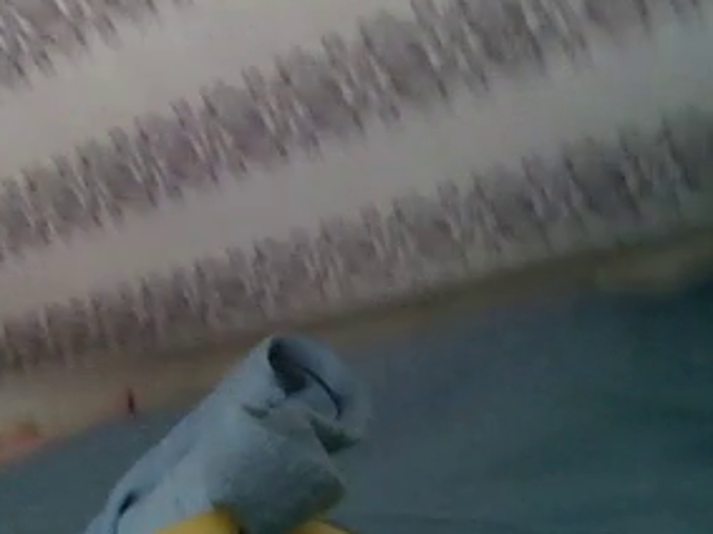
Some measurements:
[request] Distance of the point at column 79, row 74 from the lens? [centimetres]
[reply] 61.7 cm
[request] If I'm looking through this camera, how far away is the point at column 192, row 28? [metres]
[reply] 0.573 m
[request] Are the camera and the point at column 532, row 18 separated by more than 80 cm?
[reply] no
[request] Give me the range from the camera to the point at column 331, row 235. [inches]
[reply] 27.6 in
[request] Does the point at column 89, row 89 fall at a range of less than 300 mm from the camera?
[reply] no
